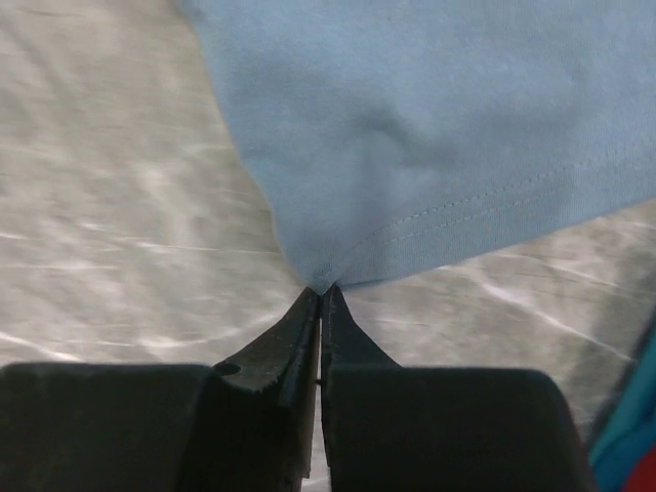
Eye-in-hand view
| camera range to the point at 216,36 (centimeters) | 10.1 |
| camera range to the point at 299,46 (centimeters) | 10.4 |
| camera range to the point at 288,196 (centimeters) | 12.8 |
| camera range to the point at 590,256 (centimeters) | 15.2 |
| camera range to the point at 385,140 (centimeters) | 12.1 |
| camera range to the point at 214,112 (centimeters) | 11.2 |
